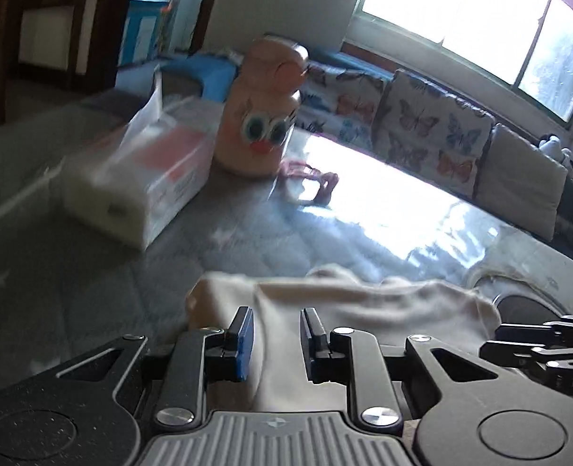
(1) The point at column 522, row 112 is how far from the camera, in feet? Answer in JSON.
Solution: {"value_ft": 7.2}
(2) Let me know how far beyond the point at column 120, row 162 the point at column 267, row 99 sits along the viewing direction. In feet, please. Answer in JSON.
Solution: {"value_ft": 0.4}
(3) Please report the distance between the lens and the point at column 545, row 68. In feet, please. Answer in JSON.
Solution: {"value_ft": 6.8}
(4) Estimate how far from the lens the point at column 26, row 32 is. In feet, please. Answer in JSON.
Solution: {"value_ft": 6.1}
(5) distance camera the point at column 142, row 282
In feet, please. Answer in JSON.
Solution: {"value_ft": 0.8}
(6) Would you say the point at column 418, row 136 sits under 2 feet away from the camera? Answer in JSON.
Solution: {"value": false}
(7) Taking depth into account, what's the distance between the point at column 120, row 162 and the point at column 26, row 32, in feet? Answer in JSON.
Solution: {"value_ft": 9.6}
